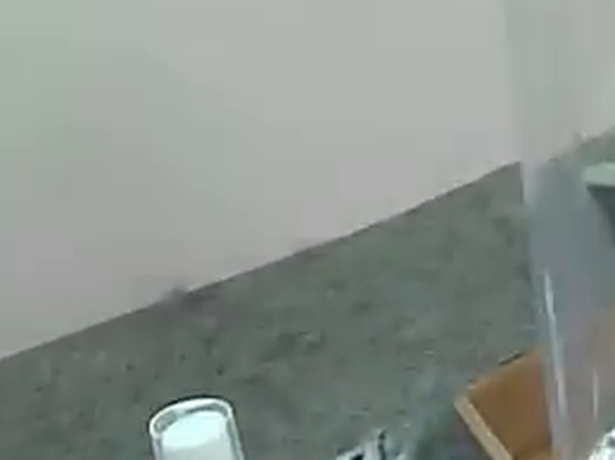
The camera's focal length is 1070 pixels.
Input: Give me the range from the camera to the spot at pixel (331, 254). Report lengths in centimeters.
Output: About 48.1 cm.
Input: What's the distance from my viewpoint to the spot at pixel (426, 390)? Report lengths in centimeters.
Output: About 39.8 cm.
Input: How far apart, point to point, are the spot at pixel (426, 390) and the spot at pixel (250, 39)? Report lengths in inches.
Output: About 6.6 in.
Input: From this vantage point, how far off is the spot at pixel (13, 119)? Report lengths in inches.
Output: About 18.6 in.
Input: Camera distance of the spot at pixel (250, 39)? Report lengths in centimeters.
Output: About 46.3 cm.
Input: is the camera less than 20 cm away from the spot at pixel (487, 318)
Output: No.
